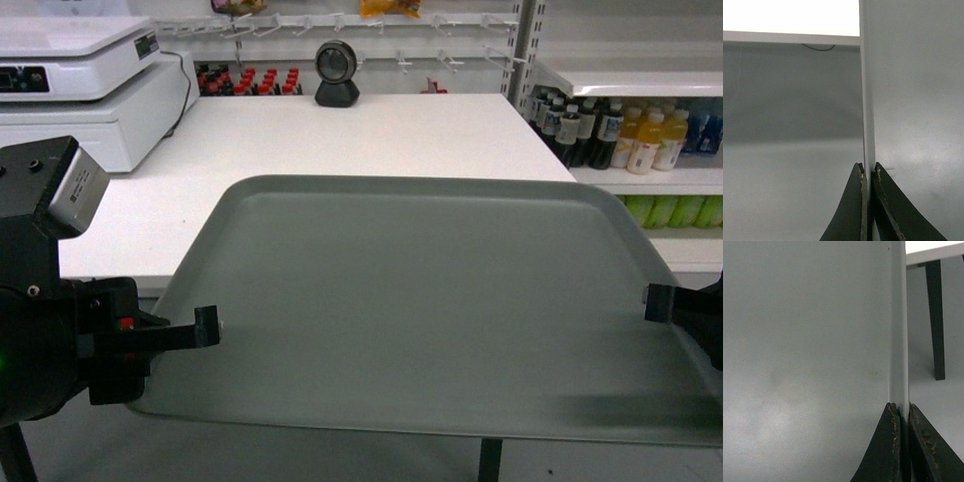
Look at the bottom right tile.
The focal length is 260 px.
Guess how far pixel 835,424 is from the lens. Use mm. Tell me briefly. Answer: From the viewpoint of this photo, pixel 835,424 is 112mm away.
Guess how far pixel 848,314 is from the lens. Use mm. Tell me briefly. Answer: From the viewpoint of this photo, pixel 848,314 is 130mm away.
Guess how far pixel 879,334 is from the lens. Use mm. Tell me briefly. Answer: From the viewpoint of this photo, pixel 879,334 is 121mm away.
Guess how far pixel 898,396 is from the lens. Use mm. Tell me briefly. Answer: From the viewpoint of this photo, pixel 898,396 is 100mm away.
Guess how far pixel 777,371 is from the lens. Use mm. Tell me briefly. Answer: From the viewpoint of this photo, pixel 777,371 is 130mm away.
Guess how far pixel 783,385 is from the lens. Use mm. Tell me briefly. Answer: From the viewpoint of this photo, pixel 783,385 is 126mm away.
